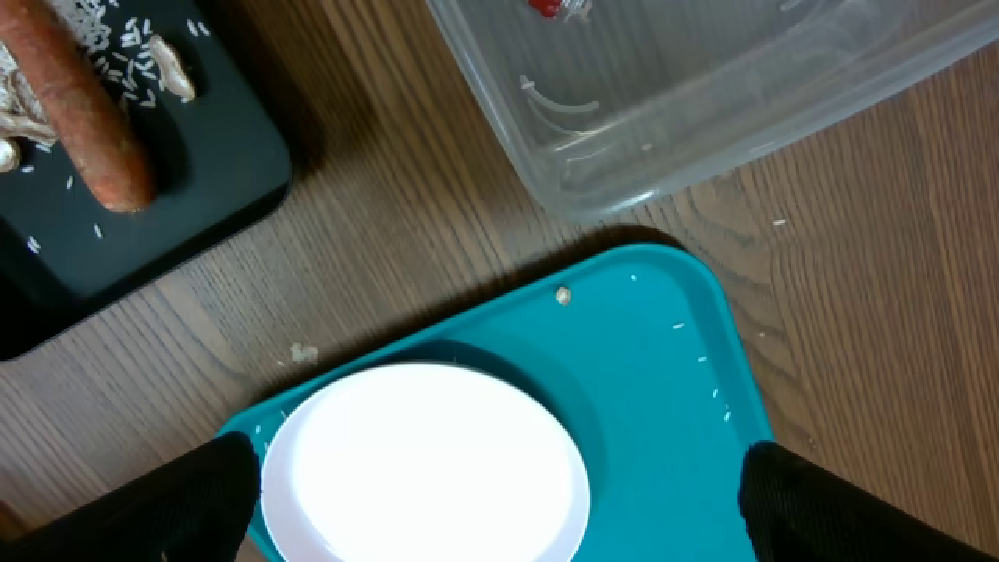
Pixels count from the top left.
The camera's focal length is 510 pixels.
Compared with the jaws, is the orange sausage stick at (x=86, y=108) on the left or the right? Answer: left
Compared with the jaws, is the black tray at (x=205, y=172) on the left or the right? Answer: left
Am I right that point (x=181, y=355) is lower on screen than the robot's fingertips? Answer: no
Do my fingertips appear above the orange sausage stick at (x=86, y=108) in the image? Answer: no
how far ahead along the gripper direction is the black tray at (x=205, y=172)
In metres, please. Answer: 0.172 metres
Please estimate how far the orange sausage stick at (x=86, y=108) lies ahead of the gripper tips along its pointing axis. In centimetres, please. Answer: 15.3 centimetres
